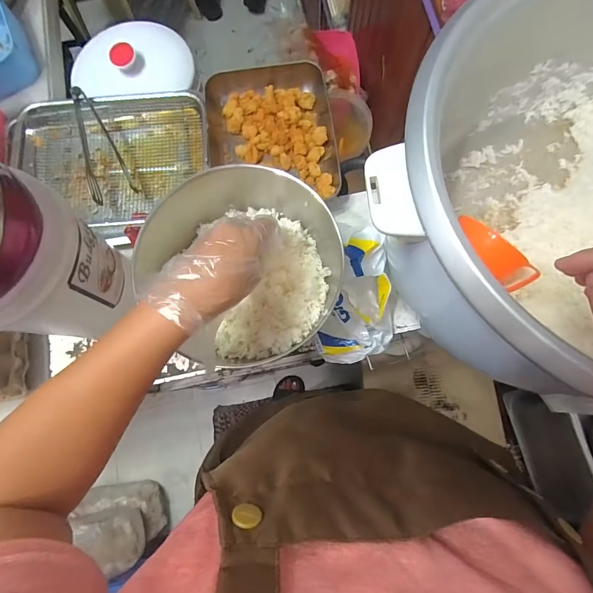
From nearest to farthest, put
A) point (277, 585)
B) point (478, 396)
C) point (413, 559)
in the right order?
point (277, 585) → point (413, 559) → point (478, 396)

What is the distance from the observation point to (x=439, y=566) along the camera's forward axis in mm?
183

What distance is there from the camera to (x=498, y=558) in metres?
0.199

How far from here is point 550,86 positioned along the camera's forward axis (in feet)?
1.499

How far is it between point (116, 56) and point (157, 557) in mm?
831

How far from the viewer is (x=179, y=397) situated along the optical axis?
1.284 metres

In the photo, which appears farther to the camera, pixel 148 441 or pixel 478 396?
pixel 148 441

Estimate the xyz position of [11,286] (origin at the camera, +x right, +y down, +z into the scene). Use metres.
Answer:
(-0.246, -0.008, 0.305)

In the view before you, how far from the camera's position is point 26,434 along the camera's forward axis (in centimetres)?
23.6

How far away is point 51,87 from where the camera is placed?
67.3 cm

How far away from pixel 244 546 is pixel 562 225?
46.1 cm

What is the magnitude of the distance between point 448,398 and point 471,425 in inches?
3.12

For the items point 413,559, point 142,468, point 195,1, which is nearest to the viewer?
point 413,559

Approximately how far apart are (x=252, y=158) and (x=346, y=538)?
532 millimetres

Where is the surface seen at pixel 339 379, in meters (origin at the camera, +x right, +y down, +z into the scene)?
(0.154, 0.295, 1.259)

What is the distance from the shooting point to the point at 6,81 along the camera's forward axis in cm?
63.8

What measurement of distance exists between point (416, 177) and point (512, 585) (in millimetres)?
273

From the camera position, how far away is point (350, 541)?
0.188m

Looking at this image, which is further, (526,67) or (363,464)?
(526,67)

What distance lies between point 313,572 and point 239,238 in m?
0.241

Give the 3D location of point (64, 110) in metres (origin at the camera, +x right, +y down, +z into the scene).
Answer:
(-0.375, -0.300, 0.571)

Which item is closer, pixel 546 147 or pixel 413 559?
pixel 413 559

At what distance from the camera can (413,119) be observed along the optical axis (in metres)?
0.302
